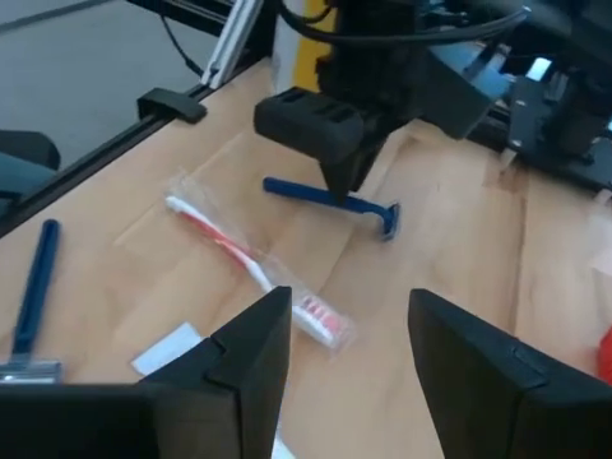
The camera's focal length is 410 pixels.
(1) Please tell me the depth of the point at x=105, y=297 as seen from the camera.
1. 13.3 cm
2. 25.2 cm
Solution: 2.
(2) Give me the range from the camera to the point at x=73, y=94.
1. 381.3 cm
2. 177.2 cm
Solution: 2.
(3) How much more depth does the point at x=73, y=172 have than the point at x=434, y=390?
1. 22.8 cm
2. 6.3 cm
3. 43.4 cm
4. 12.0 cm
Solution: 1.
